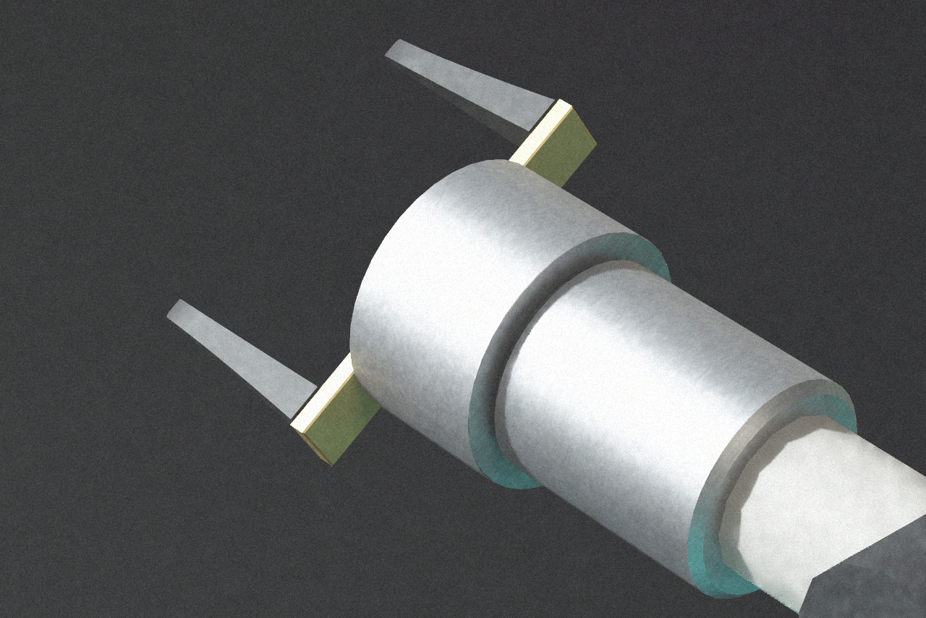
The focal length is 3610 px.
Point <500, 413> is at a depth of 3.3 ft.
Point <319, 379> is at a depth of 8.0 ft.
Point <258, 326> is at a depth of 8.1 ft.
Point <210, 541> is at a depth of 7.5 ft.
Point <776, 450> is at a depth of 3.1 ft.
